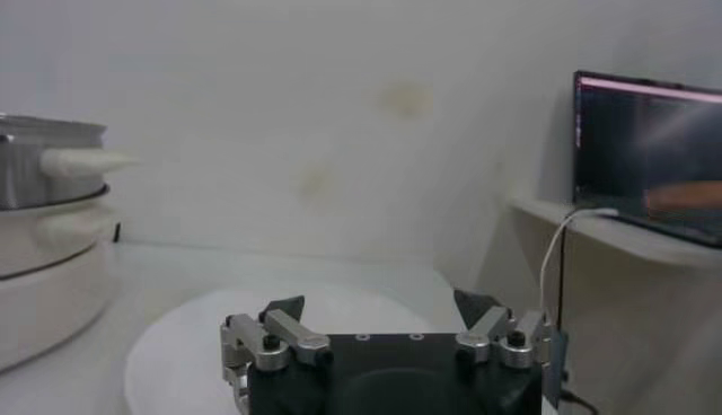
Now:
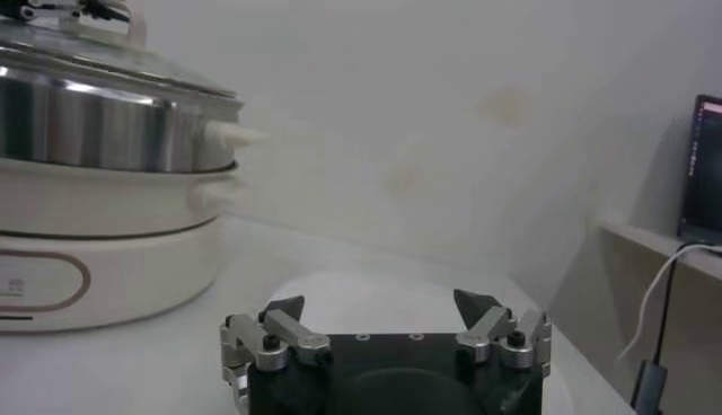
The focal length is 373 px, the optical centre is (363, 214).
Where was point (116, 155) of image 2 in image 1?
out of view
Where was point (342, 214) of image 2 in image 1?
[257, 227]
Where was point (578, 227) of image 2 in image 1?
[490, 208]
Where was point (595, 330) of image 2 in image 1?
[521, 304]
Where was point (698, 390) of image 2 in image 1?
[619, 343]
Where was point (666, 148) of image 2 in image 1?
[557, 123]
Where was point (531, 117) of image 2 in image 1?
[429, 108]
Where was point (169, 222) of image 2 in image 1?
[13, 264]
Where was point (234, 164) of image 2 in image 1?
[104, 188]
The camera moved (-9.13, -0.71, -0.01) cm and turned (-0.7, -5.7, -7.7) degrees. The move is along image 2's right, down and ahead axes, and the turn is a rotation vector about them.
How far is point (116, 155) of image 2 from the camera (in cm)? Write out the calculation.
Match in image 1: out of view, so can't triangulate
Depth by eye ≈ 29.5 cm
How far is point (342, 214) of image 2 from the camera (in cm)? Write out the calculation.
Match in image 1: (257, 227)
Lens distortion: small
Corrected for the turn = (257, 227) rotated by (0.7, 5.7, 7.7) degrees = (296, 211)
Disparity in x = 296 - 342 = -46 px
Pixels from centre = 296 - 363 = -67 px
Depth = (focal length × move right - pixels from centre × move ahead) / disparity = (373 × (-9.13) - (-67) × (-0.01)) / (-46) = (-3405.49 - 0.67) / (-46) = -3406.16 / (-46) = 74.0 cm
